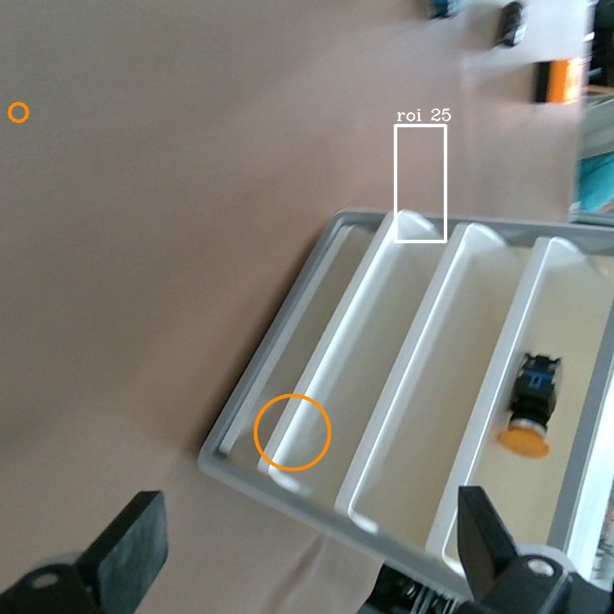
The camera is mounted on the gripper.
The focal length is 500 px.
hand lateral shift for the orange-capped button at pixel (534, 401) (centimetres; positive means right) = +15.7
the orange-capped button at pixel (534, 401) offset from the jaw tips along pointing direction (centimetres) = 22.1
